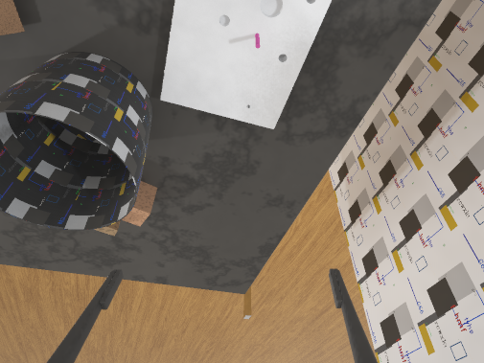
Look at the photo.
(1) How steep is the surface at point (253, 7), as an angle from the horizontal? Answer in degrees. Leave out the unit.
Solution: 0
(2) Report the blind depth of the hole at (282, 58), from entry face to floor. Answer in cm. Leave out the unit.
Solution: 1
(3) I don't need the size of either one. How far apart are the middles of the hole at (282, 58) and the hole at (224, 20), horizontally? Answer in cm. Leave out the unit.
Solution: 7
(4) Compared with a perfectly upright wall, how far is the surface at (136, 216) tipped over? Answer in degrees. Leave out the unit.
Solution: 90
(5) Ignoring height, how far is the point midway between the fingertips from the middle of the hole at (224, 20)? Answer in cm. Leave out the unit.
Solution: 3
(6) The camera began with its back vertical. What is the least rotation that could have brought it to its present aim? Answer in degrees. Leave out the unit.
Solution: 44
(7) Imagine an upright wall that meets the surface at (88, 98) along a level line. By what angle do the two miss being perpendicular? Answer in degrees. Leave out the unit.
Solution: 85
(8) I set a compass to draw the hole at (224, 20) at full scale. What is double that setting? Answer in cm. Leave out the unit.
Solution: 1
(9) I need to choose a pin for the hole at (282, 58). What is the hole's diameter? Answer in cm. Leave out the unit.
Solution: 1
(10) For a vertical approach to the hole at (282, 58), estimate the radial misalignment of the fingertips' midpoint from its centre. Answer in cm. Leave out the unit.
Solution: 5
